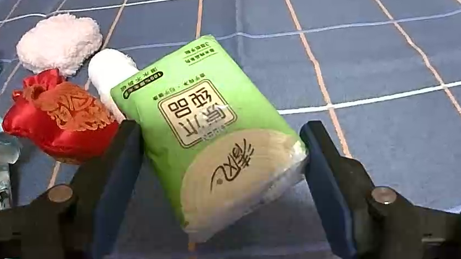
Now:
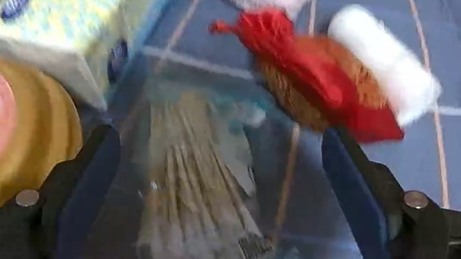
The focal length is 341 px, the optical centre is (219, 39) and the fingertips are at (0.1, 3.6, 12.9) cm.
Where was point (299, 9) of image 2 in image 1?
[79, 63]
